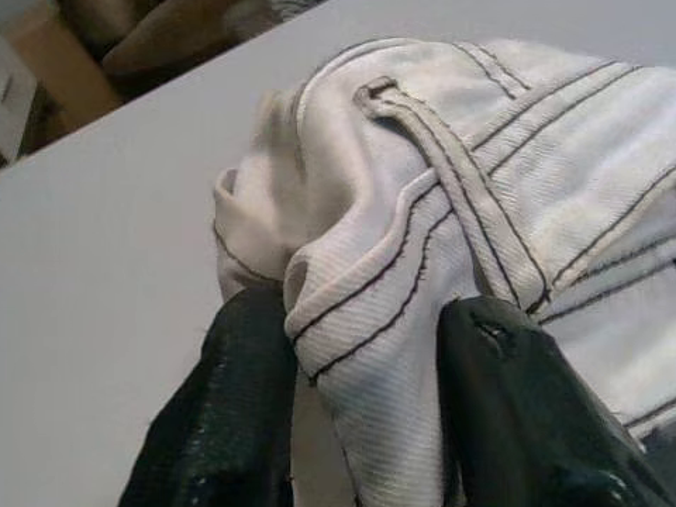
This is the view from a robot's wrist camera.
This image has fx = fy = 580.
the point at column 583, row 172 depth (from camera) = 11.9 centimeters
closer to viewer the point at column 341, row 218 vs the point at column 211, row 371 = The point at column 211, row 371
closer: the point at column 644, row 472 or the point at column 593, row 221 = The point at column 644, row 472
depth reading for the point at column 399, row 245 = 8.7 centimeters
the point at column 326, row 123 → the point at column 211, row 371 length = 5.2 centimeters
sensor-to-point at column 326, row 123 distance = 10.4 centimeters
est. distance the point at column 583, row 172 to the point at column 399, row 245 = 5.4 centimeters
